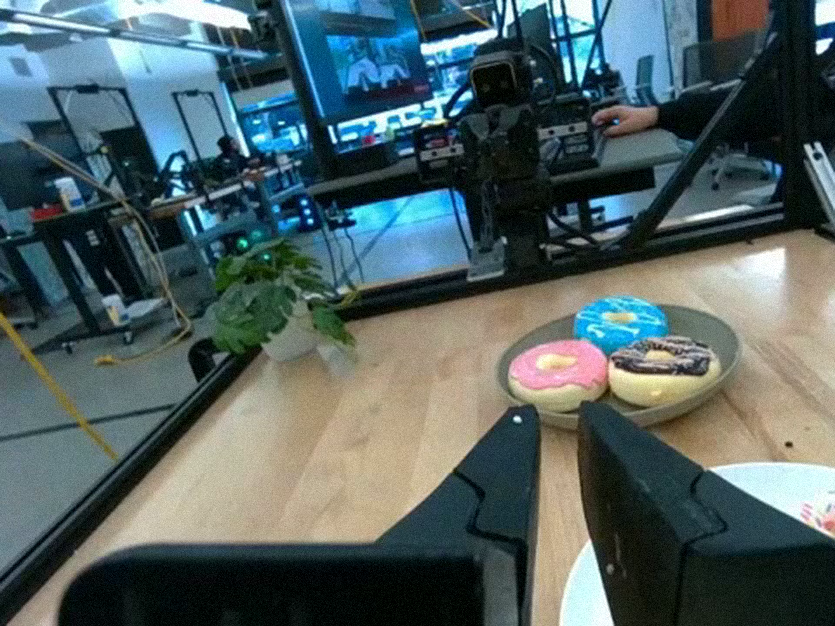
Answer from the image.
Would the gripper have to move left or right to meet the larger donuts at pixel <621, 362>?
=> right
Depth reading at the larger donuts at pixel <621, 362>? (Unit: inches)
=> 16.7
